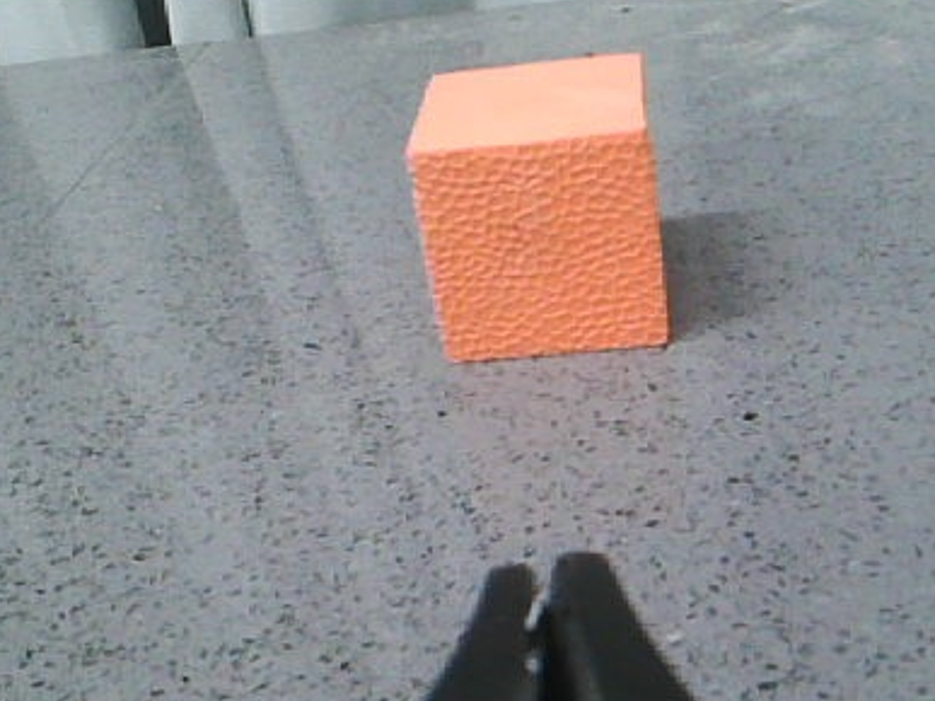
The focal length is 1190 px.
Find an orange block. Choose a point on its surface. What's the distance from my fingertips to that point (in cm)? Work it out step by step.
Where the fingertips would meet: pixel (573, 651), depth ~ 11.7 cm
Orange block: pixel (535, 238), depth ~ 29.3 cm
Forward = object depth - fingertip depth = 29.3 - 11.7 = 17.6 cm
Right of the fingertips ~ -0.5 cm
Down from the fingertips ~ -5.3 cm
Distance = sqrt(forward**2 + right**2 + down**2) = sqrt(17.6**2 + (-0.5)**2 + (-5.3)**2) = 18.4 cm
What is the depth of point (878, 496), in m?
0.243
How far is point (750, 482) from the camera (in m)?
0.253
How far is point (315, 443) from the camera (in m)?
0.288
